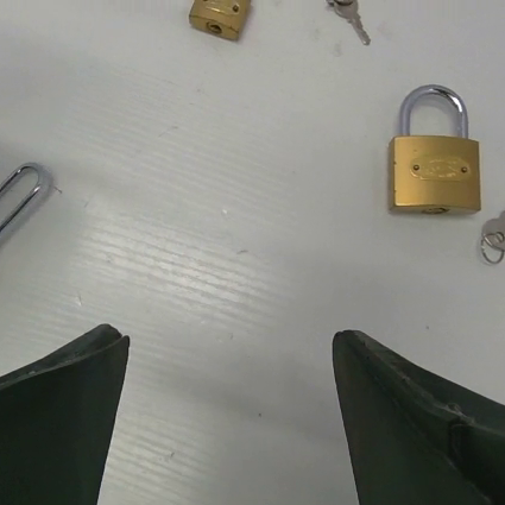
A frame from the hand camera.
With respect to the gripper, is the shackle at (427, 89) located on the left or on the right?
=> Right
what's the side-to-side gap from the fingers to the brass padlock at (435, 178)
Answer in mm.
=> Right: 109 mm
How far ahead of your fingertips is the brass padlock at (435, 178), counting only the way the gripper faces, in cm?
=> Approx. 12.0 cm
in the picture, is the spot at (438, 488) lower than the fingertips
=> Yes
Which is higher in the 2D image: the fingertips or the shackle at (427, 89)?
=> The shackle at (427, 89)
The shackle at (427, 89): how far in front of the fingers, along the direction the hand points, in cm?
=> Approx. 17.5 cm
